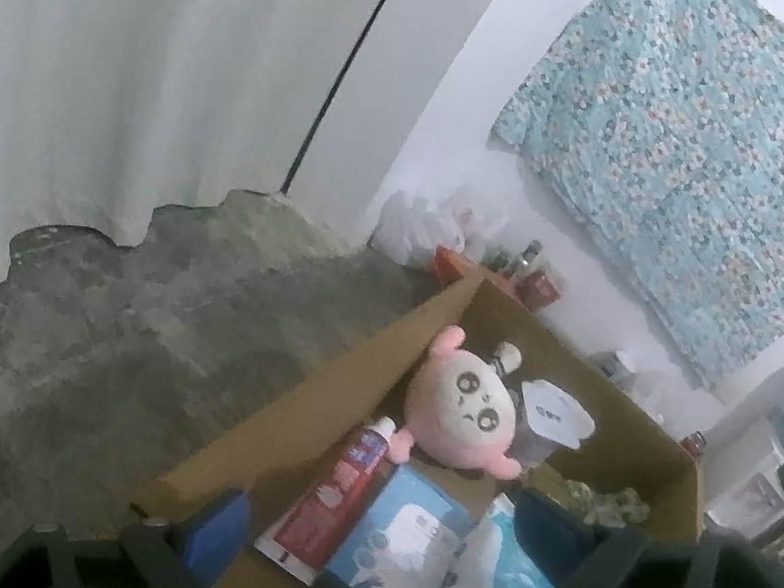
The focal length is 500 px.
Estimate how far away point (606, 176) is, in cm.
145.8
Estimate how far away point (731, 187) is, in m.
1.250
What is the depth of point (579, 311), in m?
1.698
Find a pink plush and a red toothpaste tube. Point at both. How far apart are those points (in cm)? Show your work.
Pink plush: pixel (461, 407), depth ≈ 39.0 cm
Red toothpaste tube: pixel (337, 493), depth ≈ 33.6 cm
Difference across the image ≈ 10.8 cm
Depth difference = 39.0 − 33.6 = 5.4 cm
Straight-line distance = √(difference across the image² + depth difference²) = √(10.8² + 5.4²) = 12.1 cm
